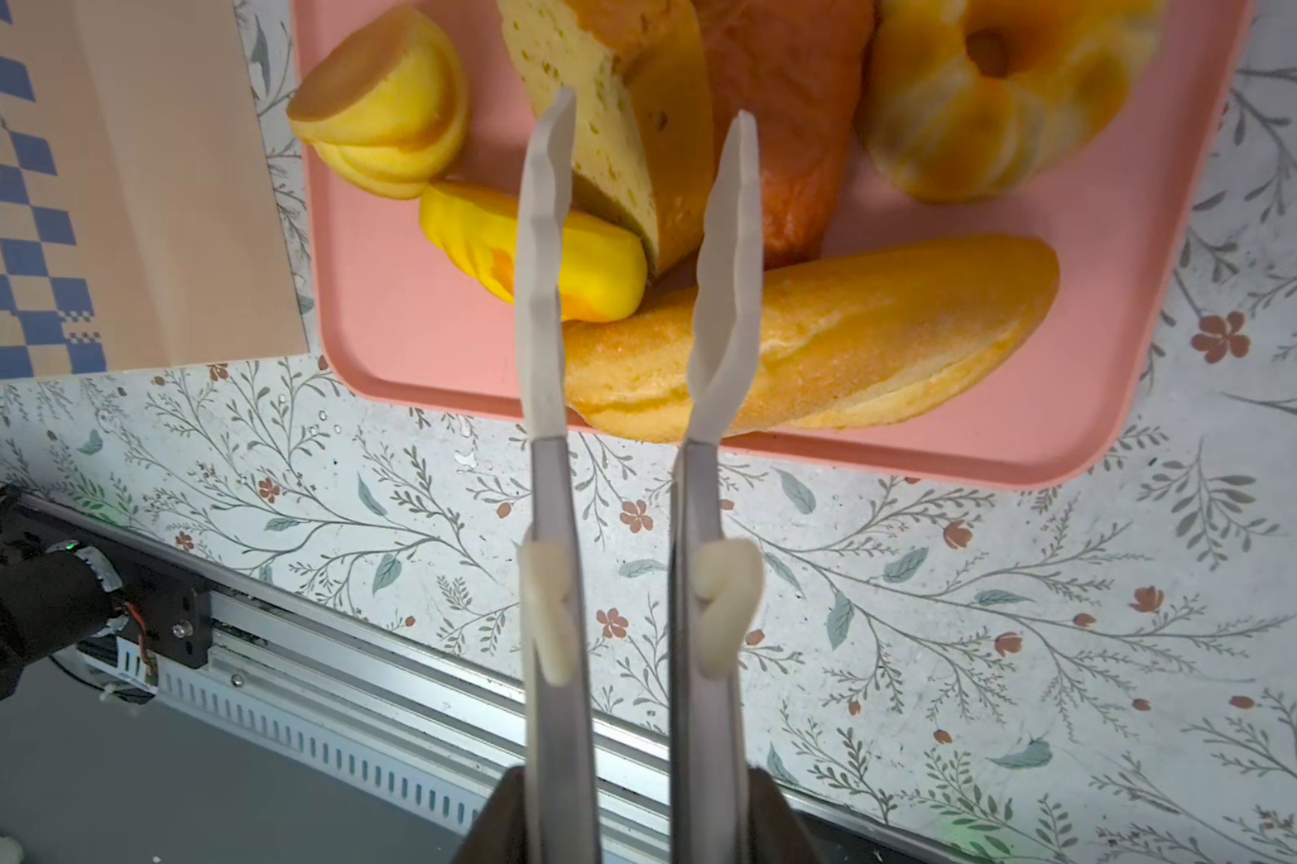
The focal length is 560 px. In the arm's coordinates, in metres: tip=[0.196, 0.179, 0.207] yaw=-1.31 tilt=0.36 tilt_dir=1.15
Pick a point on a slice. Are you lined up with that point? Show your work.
Slice: at (606, 93)
Spot straight below the gripper: (633, 800)
Offset right in the image: about -0.034 m
Offset up in the image: about 0.133 m
Image right, in the arm's axes = (cos(yaw), sin(yaw)) = (cos(-1.31), sin(-1.31)) = (0.258, -0.966)
Image up, in the arm's axes = (-sin(yaw), cos(yaw)) = (0.966, 0.258)
Move = offset right * image right + offset up * image up = -0.034 * (0.258, -0.966) + 0.133 * (0.966, 0.258) = (0.120, 0.067) m
Goal = tip + move = (0.196, 0.179) + (0.120, 0.067) = (0.316, 0.246) m
Length of the move = sqrt(0.120^2 + 0.067^2) = 0.137 m
Lined up (within 0.02 m)? 0.137 >= 0.02, so no
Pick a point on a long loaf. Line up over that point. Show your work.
Long loaf: at (865, 336)
Spot straight below the gripper: (633, 800)
Offset right in the image: about 0.044 m
Offset up in the image: about 0.071 m
Image right, in the arm's axes = (cos(yaw), sin(yaw)) = (cos(-1.31), sin(-1.31)) = (0.258, -0.966)
Image up, in the arm's axes = (-sin(yaw), cos(yaw)) = (0.966, 0.258)
Move = offset right * image right + offset up * image up = 0.044 * (0.258, -0.966) + 0.071 * (0.966, 0.258) = (0.080, -0.024) m
Goal = tip + move = (0.196, 0.179) + (0.080, -0.024) = (0.276, 0.155) m
Length of the move = sqrt(0.080^2 + (-0.024)^2) = 0.084 m
Lined up to begin with (within 0.02 m)? 0.084 >= 0.02, so no
